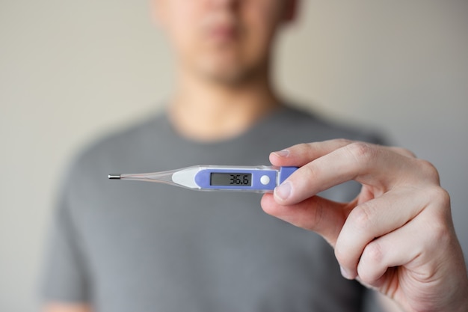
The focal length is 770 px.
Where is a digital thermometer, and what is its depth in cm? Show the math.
Pixel: (219, 177)
Opposite edges: (110, 177), (295, 170)
Size in pixels = √((295 − 110)² + (177 − 170)²) = 185 px
Actual size ≈ 11.3 cm
Distance from the camera = focal length × actual size / size in pixels = 770 × 11.3 / 185 = 47.0 cm
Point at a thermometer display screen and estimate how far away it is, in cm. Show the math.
Pixel: (230, 179)
Opposite edges: (210, 179), (251, 179)
Size in pixels = 251 − 210 = 41 px
Actual size ≈ 2.5 cm
Distance from the camera = focal length × actual size / size in pixels = 770 × 2.5 / 41 = 47.0 cm
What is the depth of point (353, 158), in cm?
45.0
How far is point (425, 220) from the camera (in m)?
0.446
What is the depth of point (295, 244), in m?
0.698
